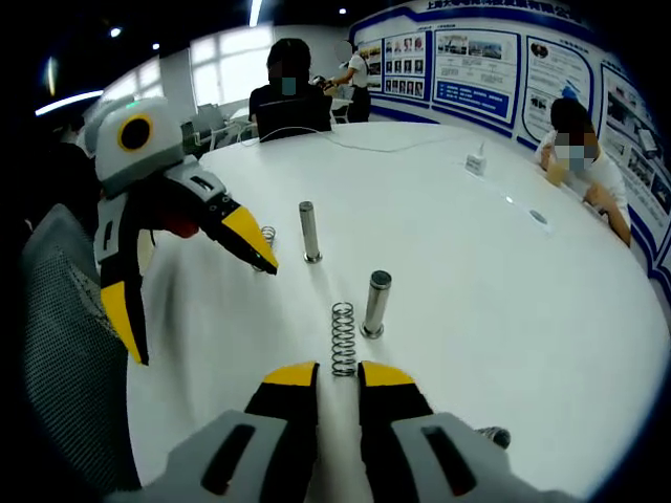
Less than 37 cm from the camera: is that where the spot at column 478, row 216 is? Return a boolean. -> true
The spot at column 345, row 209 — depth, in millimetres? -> 268 mm
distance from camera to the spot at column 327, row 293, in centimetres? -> 17.7 cm
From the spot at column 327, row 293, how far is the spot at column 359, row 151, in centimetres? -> 37.7 cm
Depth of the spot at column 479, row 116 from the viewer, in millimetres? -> 1615 mm
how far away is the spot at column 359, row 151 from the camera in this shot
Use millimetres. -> 442 mm
